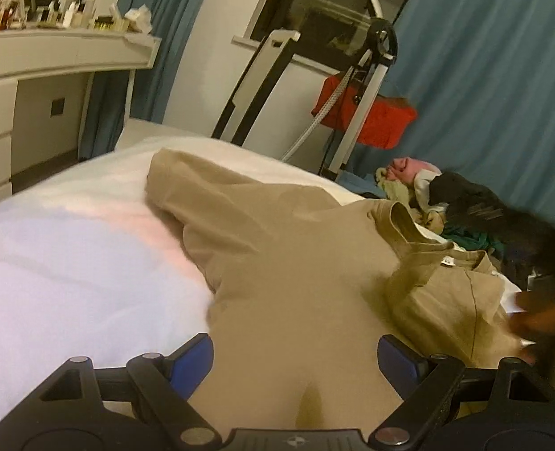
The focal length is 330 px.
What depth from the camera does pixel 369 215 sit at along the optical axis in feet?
1.433

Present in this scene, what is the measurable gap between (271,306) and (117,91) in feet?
6.450

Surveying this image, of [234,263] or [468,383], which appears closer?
[468,383]

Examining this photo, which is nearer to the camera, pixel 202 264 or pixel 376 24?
pixel 202 264

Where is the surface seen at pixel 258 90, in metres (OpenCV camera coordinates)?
(-0.069, -0.461, 1.072)

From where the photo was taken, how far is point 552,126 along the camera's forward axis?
1.217 m

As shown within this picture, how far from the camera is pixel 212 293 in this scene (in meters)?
0.239

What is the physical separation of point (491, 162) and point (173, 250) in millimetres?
1640

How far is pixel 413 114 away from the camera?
107.9 cm

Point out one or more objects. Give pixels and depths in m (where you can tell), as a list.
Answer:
- white dresser (26, 61)
- tan T-shirt (293, 261): 0.294 m
- white bed (48, 261): 0.196 m

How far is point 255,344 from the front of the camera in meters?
0.201

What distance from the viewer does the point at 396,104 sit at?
110.0 cm

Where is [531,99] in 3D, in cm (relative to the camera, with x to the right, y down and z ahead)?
(122.8, -66.5, 120.3)

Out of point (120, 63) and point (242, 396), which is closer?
point (242, 396)

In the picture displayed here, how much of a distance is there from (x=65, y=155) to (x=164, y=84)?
2.527 ft

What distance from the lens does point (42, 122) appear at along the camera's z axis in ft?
4.718

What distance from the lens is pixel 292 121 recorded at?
1.670m

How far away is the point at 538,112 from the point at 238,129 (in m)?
1.451
